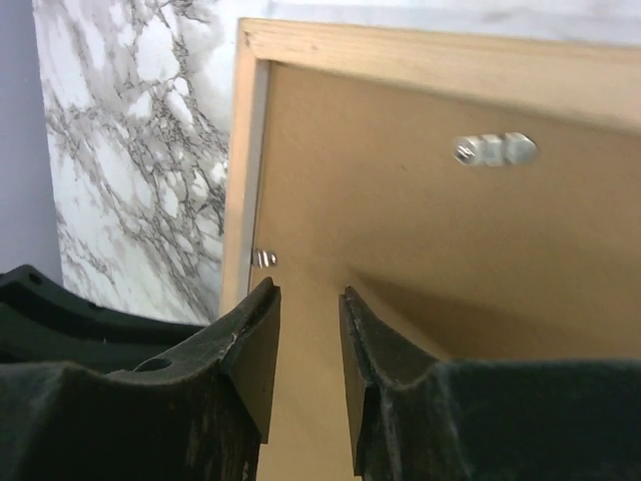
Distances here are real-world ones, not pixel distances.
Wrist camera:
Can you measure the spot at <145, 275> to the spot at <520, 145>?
315 millimeters

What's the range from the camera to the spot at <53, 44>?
379 millimeters

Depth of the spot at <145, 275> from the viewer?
339 millimeters

